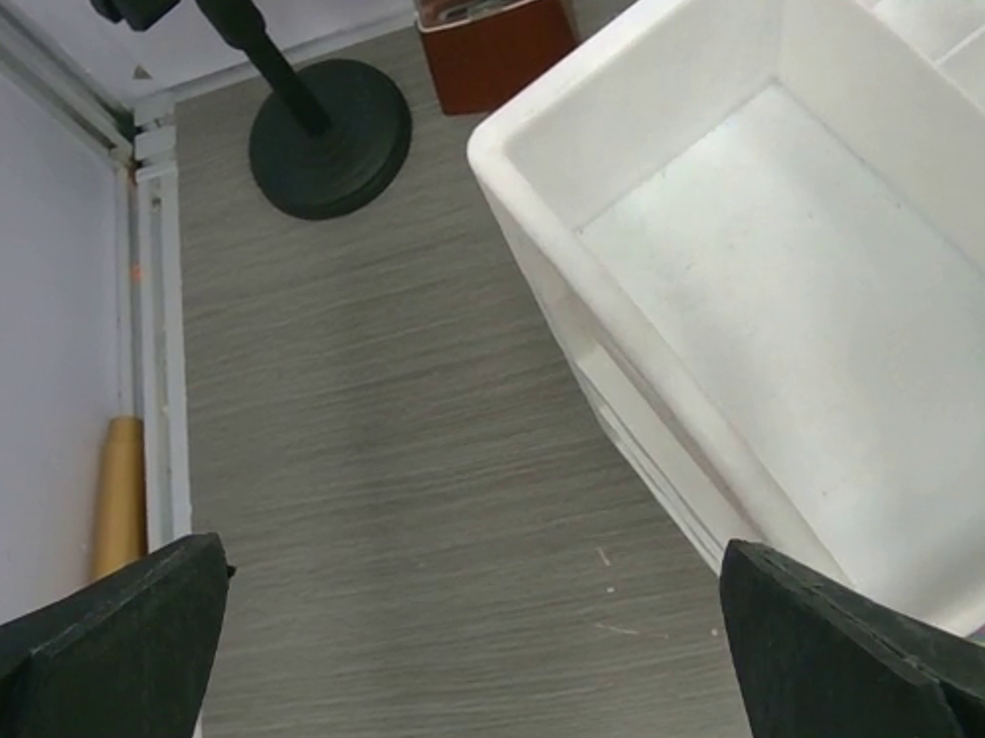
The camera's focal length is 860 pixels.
For the white tray located at (889,374) to reach the brown metronome, which depth direction relative to the camera is needed: farther or closer?
Answer:
farther
Using the brown metronome as the anchor, say whether the white tray located at (889,374) is right or left of it in the image.
Answer:
right
For moving the brown metronome to the white tray located at (889,374), state the direction in the image: up or down.
Answer:
down
